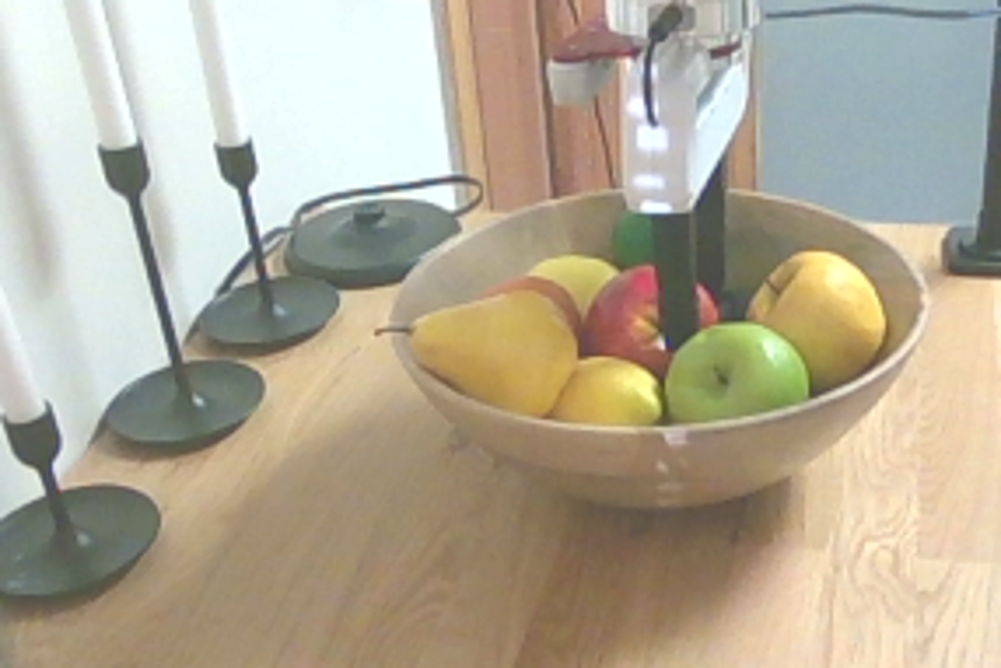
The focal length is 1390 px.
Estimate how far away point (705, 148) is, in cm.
74.3
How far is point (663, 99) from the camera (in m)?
0.693
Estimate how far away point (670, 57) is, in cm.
70.4
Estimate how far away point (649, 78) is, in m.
0.682
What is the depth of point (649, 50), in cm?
68.1
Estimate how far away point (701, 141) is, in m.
0.733
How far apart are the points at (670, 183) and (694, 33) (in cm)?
8.6
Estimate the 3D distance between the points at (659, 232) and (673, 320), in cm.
5.8
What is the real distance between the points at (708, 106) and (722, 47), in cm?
3.4
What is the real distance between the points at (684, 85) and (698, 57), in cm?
3.4
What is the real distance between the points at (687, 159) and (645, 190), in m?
0.027
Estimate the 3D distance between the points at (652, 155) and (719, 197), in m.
0.156
